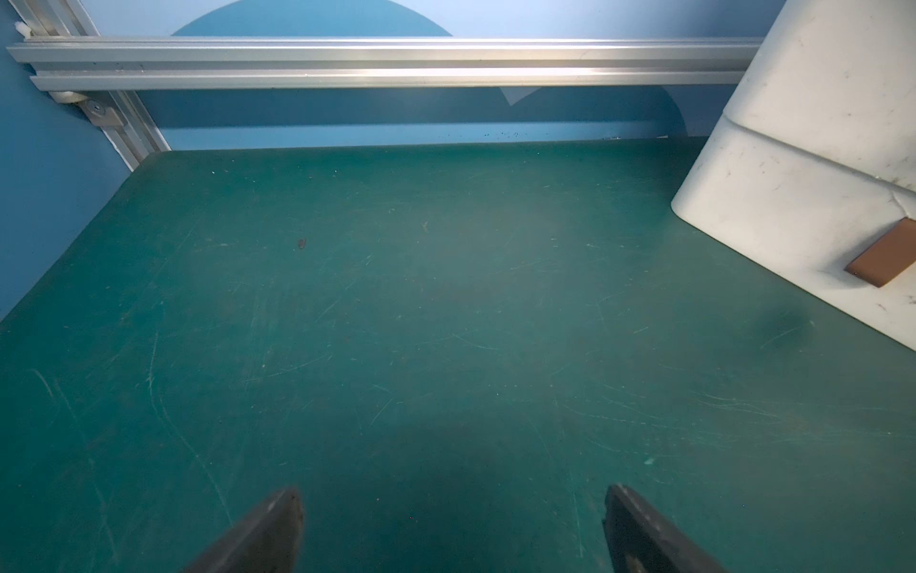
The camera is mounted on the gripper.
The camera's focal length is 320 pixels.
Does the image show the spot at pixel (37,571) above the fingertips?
No.
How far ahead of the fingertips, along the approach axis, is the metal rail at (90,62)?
Still 26.1 cm.
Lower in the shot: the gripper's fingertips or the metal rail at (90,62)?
In the shot, the gripper's fingertips appear lower than the metal rail at (90,62).
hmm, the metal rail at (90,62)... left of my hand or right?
My answer: left.
